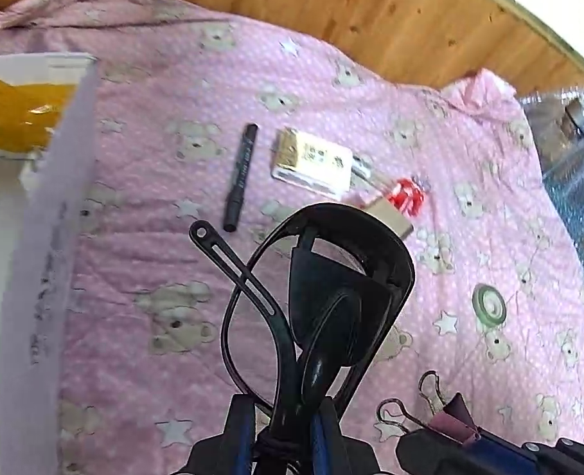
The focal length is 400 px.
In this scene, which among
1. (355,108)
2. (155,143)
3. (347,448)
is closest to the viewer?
(347,448)

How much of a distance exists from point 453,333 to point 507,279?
0.14 m

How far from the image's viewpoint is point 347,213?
120 mm

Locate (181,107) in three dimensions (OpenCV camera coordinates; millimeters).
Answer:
(-116, -143, 397)

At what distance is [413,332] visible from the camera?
1.152 feet

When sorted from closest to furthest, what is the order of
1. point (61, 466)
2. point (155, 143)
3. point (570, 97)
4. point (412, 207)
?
point (61, 466)
point (155, 143)
point (412, 207)
point (570, 97)

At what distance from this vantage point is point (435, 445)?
12.6 centimetres

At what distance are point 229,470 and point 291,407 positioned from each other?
0.03 metres

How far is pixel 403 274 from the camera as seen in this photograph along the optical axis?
122mm

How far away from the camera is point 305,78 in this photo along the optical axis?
1.586ft

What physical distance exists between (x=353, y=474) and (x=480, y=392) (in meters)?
0.34

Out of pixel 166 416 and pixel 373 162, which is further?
pixel 373 162

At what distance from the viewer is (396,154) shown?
1.597ft

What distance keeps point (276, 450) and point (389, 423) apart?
23.3 centimetres

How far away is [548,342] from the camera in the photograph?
0.42 meters

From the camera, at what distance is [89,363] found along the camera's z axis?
0.24 metres

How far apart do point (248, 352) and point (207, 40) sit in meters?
0.37

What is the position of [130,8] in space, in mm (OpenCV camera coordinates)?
(-194, -296, 404)

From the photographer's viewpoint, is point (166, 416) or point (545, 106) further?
point (545, 106)

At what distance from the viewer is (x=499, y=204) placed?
0.52m

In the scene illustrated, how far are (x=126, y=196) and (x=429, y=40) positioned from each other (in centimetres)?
46.9

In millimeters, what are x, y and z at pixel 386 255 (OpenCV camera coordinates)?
(30, 5, 123)

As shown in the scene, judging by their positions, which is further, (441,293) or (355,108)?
(355,108)
